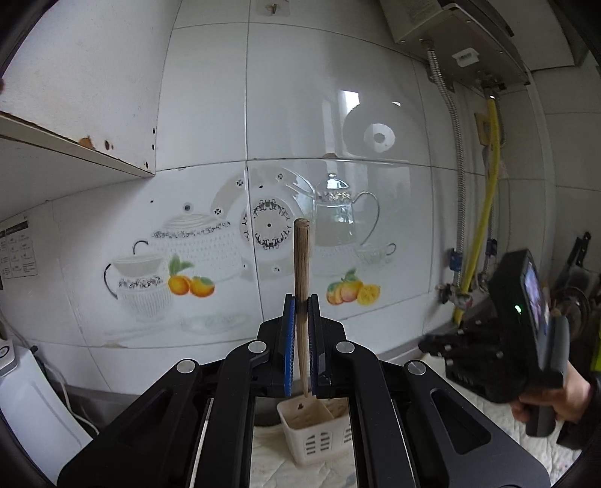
Give me the depth of the spot at pixel (184, 180).
=> It's about 25.8 cm away.
Measure how much further back the spot at pixel (322, 277) is relative to the spot at pixel (245, 99).
=> About 7.5 cm further away.
how far is the holder @ (312, 432) from the spot at pixel (198, 291) in real life
=> Around 24.6 cm.
How far is the spot at pixel (136, 389) away from the spot at pixel (323, 65)?
=> ~63.3 cm
What distance is the holder @ (312, 432) from the camera at?
=> Its depth is about 22.9 cm.
